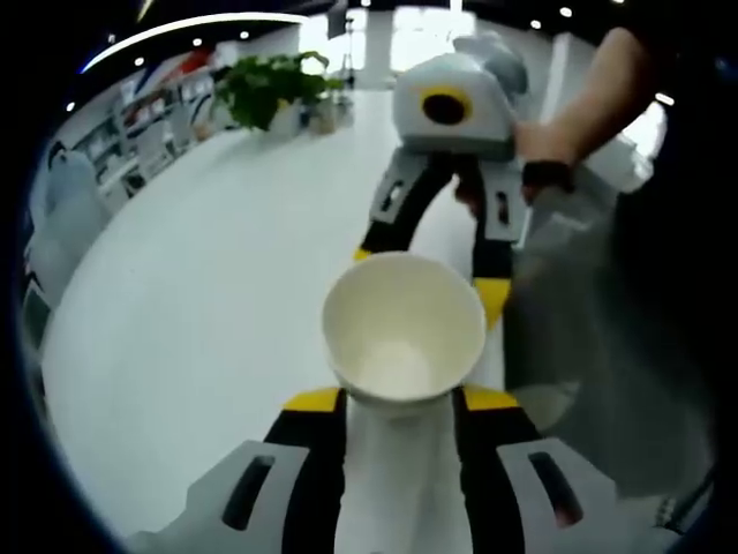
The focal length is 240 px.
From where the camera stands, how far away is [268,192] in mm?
378

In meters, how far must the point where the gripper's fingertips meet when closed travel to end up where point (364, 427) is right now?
0.08

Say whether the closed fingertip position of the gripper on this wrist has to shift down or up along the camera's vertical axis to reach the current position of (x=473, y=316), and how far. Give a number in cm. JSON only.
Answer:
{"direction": "up", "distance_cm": 3.5}

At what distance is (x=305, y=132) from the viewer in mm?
624

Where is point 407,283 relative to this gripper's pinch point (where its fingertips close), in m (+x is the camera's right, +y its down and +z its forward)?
(0.009, -0.051, 0.009)

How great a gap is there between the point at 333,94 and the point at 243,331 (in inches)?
27.14

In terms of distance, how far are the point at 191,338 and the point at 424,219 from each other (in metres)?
0.33

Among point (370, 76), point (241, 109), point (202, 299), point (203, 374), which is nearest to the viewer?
point (203, 374)

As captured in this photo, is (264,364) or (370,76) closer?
(264,364)

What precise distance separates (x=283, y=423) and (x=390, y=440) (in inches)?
4.61

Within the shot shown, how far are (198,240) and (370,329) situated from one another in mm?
355

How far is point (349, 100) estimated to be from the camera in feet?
1.97

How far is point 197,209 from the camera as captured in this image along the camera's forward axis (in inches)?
13.96

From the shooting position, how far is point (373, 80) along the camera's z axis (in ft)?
11.70

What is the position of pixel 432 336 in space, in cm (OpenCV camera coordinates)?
(2.1, 2.8, 13.2)

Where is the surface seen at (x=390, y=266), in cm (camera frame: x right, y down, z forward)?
(-0.3, -1.0, 13.0)

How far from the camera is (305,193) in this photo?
1.217ft

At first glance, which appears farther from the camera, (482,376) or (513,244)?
(482,376)

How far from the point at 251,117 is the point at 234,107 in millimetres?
76

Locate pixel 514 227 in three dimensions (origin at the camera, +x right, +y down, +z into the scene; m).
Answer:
(0.070, -0.033, 0.129)

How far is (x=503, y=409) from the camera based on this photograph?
0.08 meters

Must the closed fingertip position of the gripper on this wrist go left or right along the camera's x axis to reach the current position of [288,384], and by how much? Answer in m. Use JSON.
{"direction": "left", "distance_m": 0.088}

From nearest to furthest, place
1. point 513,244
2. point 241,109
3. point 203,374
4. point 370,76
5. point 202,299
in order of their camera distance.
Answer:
1. point 513,244
2. point 203,374
3. point 202,299
4. point 241,109
5. point 370,76

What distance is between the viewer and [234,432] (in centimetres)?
14.8

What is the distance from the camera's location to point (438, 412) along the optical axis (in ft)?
0.58

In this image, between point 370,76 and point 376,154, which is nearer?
point 376,154

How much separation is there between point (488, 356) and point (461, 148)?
17.7 cm
